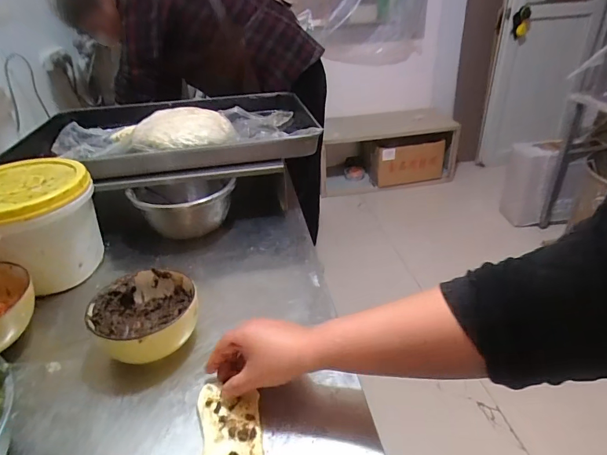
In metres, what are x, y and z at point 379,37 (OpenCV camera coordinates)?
(0.491, -1.226, 2.616)

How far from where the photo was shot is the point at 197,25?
1.275 m

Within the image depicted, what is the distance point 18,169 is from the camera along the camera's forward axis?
65.3 centimetres

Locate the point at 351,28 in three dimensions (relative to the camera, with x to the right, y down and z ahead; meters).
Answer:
(0.308, -1.270, 2.586)

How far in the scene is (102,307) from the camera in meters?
0.511

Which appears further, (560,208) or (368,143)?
(368,143)

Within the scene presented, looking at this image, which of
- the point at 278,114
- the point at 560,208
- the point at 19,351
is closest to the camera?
the point at 19,351

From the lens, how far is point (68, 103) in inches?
69.58

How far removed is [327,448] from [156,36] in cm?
133.0

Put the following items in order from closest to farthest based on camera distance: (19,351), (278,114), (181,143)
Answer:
(19,351)
(181,143)
(278,114)

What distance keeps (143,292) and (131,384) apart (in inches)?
5.00

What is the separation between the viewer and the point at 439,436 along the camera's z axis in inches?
51.74

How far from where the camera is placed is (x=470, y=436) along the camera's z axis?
51.85 inches

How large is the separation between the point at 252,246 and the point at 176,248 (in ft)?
0.491

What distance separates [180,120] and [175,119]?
0.011 metres

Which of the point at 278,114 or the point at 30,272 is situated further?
the point at 278,114

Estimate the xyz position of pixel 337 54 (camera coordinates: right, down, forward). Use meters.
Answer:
(0.216, -1.080, 2.539)

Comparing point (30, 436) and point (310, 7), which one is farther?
point (310, 7)

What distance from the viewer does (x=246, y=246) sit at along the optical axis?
0.714 meters

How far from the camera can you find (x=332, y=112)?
9.296 ft

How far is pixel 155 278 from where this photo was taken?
1.845ft

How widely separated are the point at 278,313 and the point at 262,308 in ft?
0.080

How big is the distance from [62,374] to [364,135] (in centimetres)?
243.5
